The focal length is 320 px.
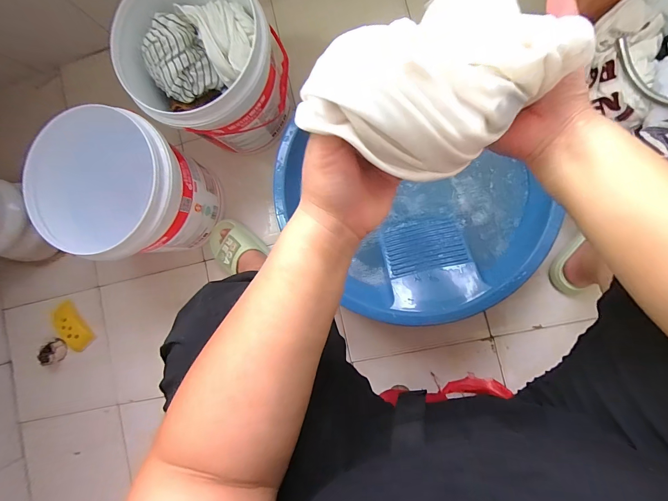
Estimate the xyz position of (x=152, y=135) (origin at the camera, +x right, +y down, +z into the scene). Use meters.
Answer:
(-0.306, -0.193, 0.542)

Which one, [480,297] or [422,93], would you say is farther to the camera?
[480,297]

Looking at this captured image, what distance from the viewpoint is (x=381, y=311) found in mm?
564

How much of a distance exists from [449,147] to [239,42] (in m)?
0.526

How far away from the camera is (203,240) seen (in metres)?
0.772

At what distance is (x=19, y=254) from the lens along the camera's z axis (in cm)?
82.4

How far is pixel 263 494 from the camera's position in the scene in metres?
0.224

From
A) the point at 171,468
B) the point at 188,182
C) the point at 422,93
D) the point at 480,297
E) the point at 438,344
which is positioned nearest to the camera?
the point at 422,93

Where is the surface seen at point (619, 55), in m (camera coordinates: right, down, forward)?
(0.506, -0.347, 0.573)

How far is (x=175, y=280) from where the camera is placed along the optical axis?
1009mm

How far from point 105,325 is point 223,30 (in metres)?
0.763

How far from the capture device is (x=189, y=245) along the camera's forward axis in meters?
0.741

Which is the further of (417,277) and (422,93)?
(417,277)

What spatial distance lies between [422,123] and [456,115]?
0.023 metres

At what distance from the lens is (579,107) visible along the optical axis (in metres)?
0.246

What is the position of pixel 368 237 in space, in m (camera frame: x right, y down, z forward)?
(0.068, -0.027, 0.644)

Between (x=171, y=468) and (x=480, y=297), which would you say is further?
(x=480, y=297)

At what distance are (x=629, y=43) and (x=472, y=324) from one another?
59.1cm

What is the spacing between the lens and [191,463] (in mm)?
211

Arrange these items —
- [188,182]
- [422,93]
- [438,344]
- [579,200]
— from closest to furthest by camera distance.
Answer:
[422,93], [579,200], [188,182], [438,344]

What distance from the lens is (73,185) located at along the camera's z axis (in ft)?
2.160

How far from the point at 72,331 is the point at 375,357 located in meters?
0.763

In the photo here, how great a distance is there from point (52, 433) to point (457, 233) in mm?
1156
